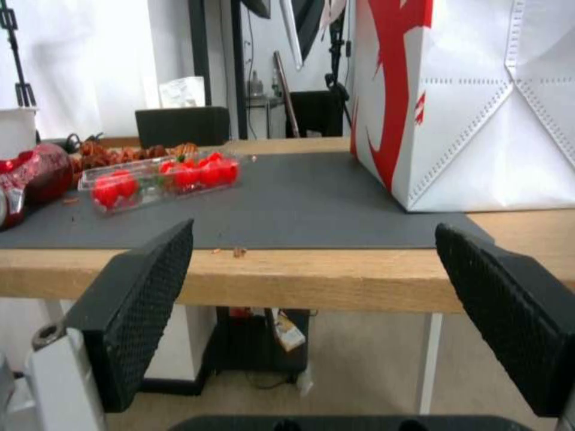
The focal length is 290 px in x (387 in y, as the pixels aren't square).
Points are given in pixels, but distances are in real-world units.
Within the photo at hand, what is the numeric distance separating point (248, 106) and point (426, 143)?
1.695 m

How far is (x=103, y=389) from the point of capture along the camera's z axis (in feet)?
0.235

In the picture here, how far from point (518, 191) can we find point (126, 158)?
1.884ft

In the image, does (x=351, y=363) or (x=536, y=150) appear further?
(x=351, y=363)

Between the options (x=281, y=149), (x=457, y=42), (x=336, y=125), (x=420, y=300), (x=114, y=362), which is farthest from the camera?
(x=336, y=125)

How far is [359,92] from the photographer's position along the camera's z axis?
0.419 metres

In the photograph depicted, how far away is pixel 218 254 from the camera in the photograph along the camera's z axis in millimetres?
249

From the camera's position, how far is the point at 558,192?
29.0 centimetres

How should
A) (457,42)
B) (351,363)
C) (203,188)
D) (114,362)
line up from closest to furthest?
(114,362), (457,42), (203,188), (351,363)

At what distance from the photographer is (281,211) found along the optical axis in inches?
12.83

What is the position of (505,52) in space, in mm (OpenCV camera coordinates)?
(202, -114, 267)

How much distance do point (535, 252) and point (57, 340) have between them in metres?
0.292

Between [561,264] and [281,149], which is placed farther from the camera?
[281,149]

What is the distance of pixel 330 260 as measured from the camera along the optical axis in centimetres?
23.1

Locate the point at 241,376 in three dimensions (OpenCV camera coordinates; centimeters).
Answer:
(-19.6, 50.4, 121.4)

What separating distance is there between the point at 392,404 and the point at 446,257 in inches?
45.84

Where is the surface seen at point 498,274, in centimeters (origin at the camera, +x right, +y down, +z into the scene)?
(6.3, 1.3, 8.7)

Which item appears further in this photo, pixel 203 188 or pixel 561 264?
pixel 203 188

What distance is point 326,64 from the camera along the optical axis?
2746 mm

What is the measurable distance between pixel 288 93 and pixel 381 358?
191.9 cm

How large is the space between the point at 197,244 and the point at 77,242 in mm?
123

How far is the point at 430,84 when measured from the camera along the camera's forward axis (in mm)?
269

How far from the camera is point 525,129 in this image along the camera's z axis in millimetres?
281
